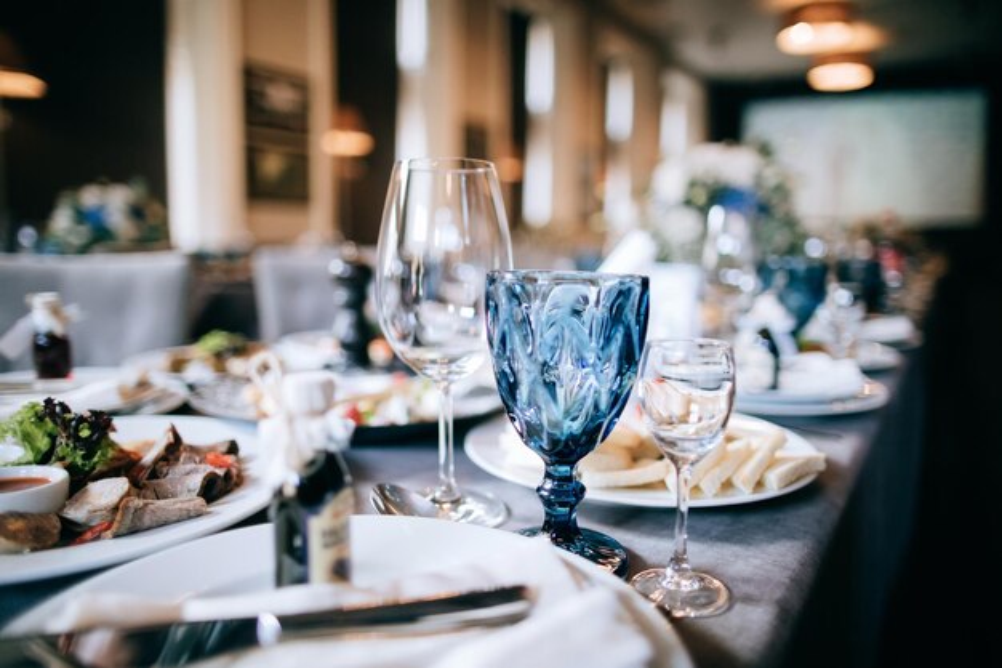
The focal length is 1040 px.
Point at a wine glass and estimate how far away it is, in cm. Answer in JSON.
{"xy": [440, 295], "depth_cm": 68.1}
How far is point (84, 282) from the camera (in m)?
1.416
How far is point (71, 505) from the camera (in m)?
0.589
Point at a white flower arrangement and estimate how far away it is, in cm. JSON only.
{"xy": [717, 186], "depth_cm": 161.0}
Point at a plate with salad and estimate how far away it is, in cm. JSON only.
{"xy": [357, 404], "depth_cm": 86.5}
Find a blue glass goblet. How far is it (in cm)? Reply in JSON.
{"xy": [567, 380], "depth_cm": 57.9}
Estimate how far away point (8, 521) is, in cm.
55.6
